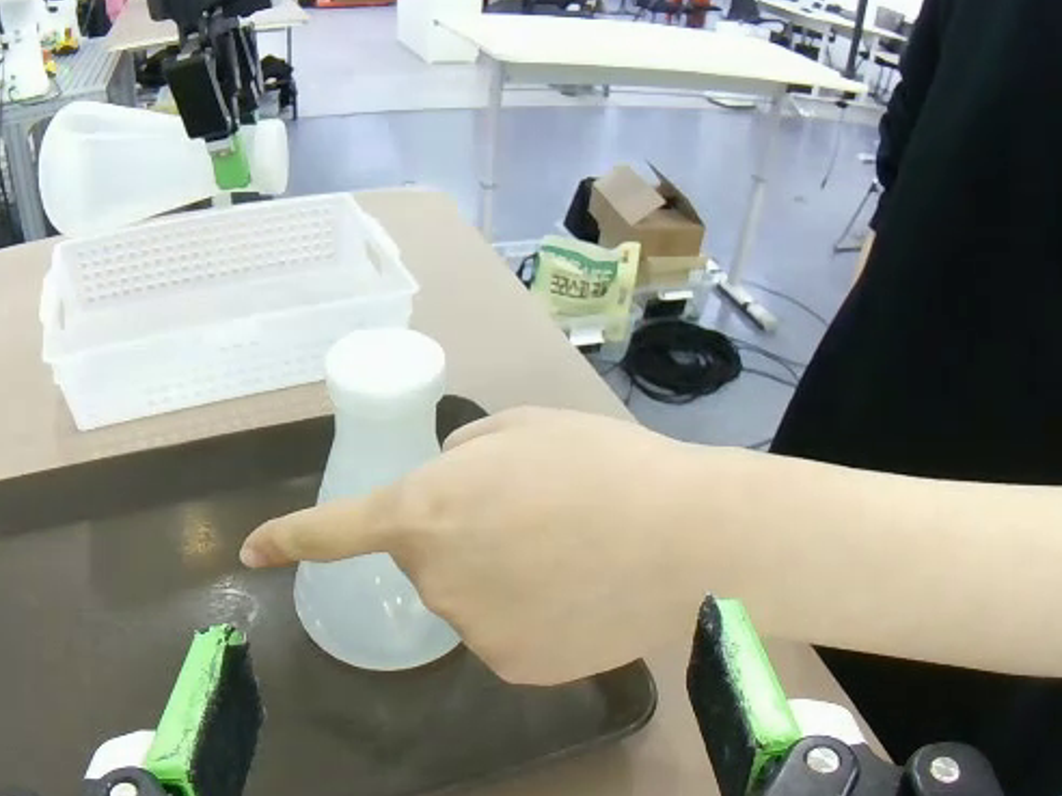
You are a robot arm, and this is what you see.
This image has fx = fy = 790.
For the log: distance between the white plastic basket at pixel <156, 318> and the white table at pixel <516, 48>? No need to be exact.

55 inches

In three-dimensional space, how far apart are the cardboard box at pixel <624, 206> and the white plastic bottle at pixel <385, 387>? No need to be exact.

80 inches

